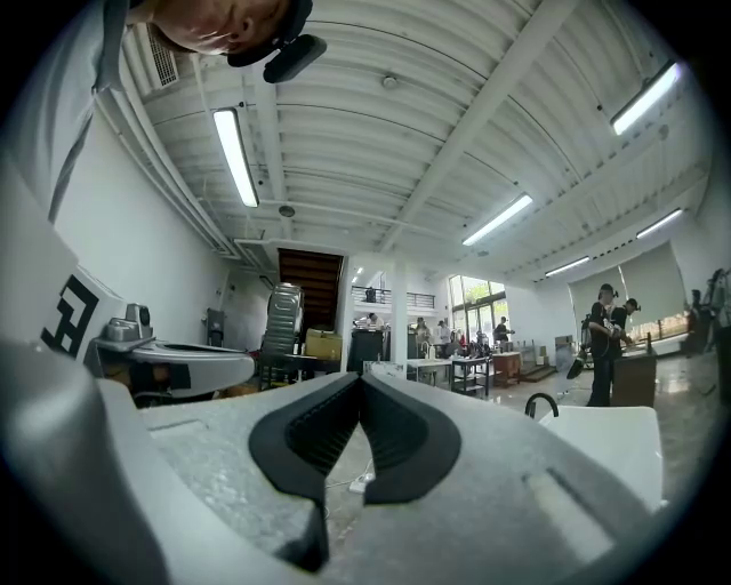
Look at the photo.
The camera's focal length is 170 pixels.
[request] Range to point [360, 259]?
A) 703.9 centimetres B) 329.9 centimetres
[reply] B)
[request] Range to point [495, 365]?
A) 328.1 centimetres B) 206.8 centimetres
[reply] A)
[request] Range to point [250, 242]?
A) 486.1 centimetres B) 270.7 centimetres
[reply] B)
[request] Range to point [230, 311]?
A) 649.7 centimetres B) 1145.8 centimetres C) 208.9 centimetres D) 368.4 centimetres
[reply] D)
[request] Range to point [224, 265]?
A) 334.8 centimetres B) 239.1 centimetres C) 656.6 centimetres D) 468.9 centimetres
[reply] A)
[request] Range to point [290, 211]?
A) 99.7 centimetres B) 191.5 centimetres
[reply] B)
